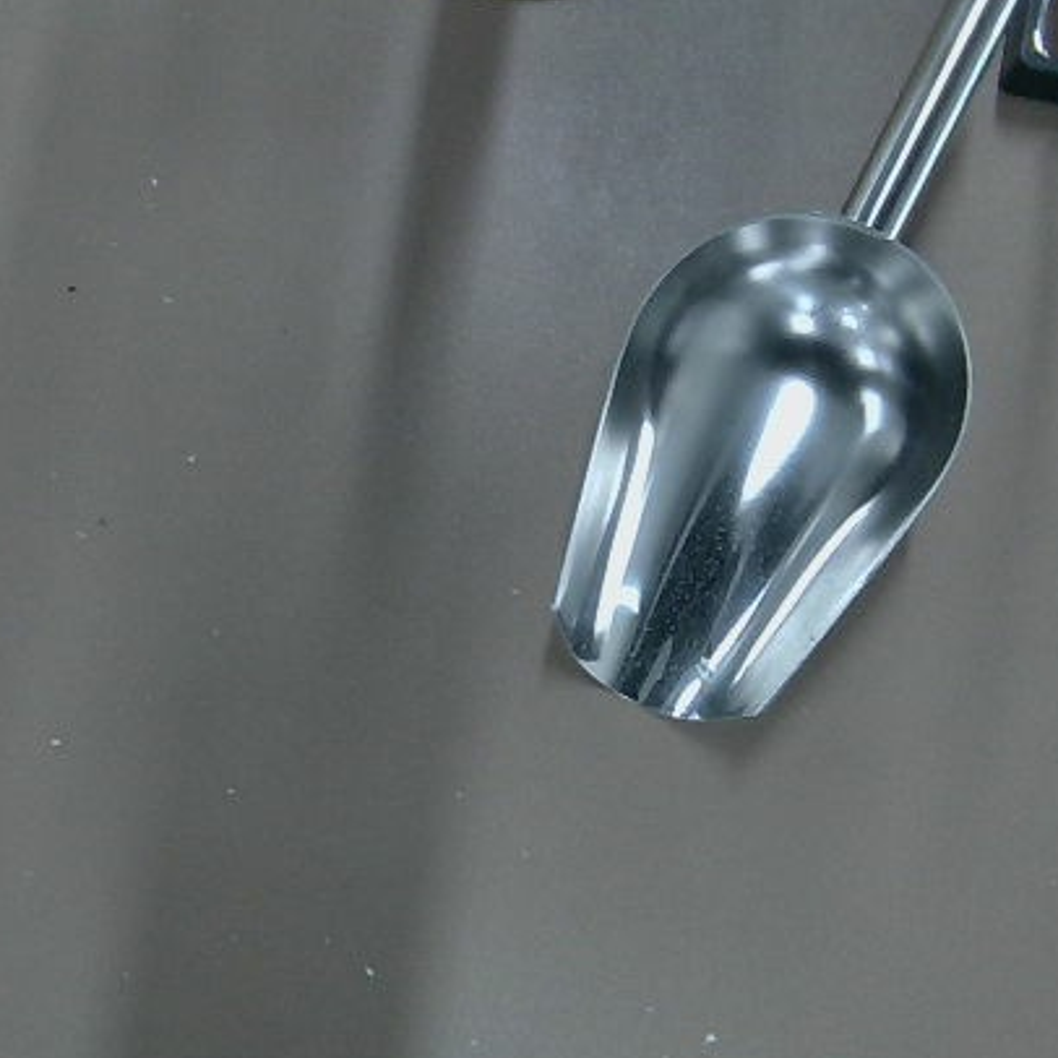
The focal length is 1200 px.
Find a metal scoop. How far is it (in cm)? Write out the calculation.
Location: (783, 420)
Edge pixels: (667, 274), (968, 390)
Span in the image = sqrt((968 - 667)^2 + (390 - 274)^2) = 323 px
Actual span: about 9.0 cm
Distance = focal length * actual span / span in the image = 1200 * 9.0 / 323 = 33.4 cm
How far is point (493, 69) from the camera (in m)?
0.391
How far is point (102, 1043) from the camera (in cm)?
35.9
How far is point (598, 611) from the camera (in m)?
0.355
